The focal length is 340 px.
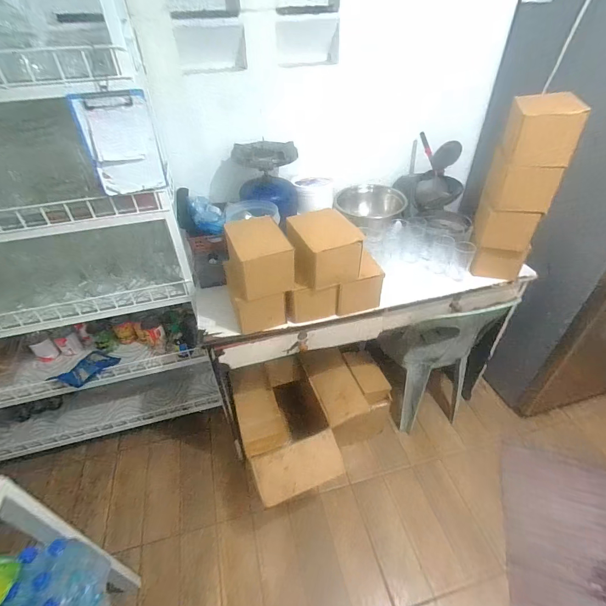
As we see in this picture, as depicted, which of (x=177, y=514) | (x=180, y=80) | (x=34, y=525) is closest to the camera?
(x=34, y=525)

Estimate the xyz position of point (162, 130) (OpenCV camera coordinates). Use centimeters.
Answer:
(-45.7, -55.9, 111.6)

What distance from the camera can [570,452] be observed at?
1.64 metres

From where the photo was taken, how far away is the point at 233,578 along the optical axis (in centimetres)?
121.2

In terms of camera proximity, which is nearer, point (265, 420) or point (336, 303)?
point (336, 303)

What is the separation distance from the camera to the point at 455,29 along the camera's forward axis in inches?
52.35

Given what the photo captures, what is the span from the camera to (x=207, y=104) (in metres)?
1.16

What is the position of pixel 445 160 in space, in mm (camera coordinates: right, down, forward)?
(524, -524, 1263)

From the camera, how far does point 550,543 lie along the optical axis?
4.052ft

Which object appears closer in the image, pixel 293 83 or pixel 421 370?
pixel 293 83

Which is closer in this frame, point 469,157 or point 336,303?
point 336,303

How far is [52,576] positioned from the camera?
75.0 centimetres

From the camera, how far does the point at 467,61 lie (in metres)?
1.40

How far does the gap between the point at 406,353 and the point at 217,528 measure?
1004 millimetres

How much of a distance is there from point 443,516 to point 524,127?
138.5 centimetres

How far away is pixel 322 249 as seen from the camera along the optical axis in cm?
88.0

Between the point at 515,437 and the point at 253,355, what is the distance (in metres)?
1.37

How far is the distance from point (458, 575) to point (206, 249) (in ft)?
4.74

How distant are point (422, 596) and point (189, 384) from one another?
1.24 meters

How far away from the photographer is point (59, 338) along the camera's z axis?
1334 mm

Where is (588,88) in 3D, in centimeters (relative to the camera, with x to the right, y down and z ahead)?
(89.0, -67.0, 107.2)

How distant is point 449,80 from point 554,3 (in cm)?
37.9

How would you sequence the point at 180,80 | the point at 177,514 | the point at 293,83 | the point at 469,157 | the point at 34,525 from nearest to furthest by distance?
the point at 34,525
the point at 180,80
the point at 293,83
the point at 177,514
the point at 469,157
